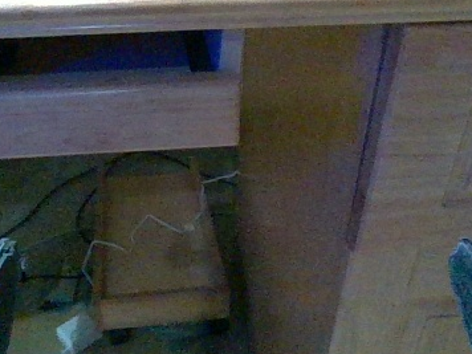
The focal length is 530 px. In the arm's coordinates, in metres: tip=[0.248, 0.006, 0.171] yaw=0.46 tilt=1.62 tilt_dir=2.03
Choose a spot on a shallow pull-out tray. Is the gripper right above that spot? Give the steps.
Shallow pull-out tray: pixel (3, 119)
Going straight down, the gripper lands at: (228, 310)
Error right in the image ≈ -0.123 m
Error up in the image ≈ 0.215 m
Image right, in the arm's axes = (cos(yaw), sin(yaw)) = (cos(0.46), sin(0.46)) = (0.896, 0.444)
Image up, in the arm's axes = (-sin(yaw), cos(yaw)) = (-0.444, 0.896)
Move = error right * image right + error up * image up = -0.123 * (0.896, 0.444) + 0.215 * (-0.444, 0.896) = (-0.206, 0.138) m
Goal = tip + move = (0.248, 0.006) + (-0.206, 0.138) = (0.042, 0.144) m
Distance to move = sqrt((-0.206)^2 + 0.138^2) = 0.248 m
Lined up (within 0.02 m)? 0.248 >= 0.02, so no
